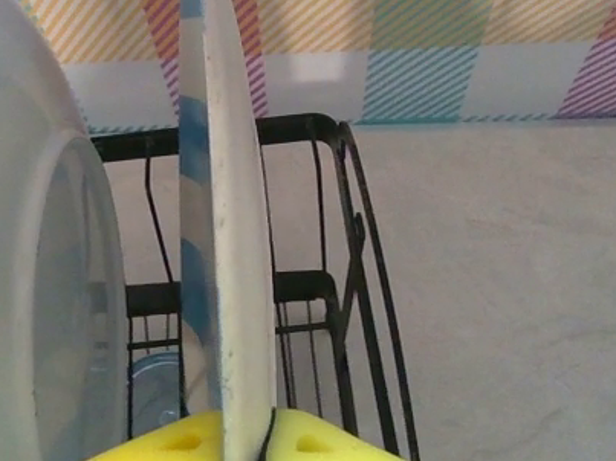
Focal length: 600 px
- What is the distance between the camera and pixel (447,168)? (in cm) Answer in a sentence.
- It's roughly 53.7 centimeters from the lens.
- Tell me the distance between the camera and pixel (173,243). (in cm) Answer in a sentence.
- The depth is 50.2 centimeters.
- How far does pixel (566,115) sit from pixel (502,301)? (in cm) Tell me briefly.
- Around 20.7 centimeters, point to point.
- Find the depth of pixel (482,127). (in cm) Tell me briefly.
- Roughly 56.3 centimeters from the viewpoint.
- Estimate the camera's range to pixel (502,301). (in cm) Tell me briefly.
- 48.1 centimeters, roughly.
